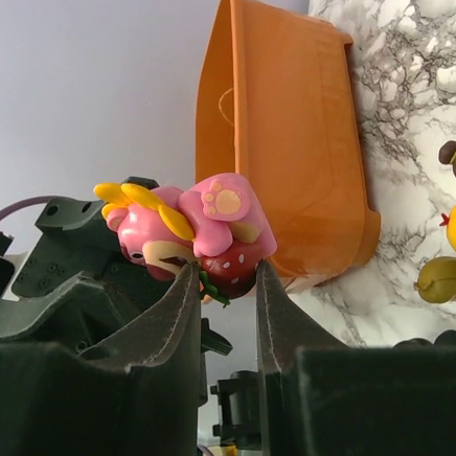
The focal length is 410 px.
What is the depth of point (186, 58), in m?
0.686
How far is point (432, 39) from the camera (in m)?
0.386
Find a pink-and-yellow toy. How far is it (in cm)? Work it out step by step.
Position in the image: (211, 224)
Opposite edges: (121, 245), (271, 232)
Size in the image = √((271 - 121)² + (245 - 232)²) = 151 px
Real size ≈ 5.5 cm
Depth = focal length × real size / size in the image = 410 × 5.5 / 151 = 14.9 cm
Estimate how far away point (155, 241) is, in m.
0.143
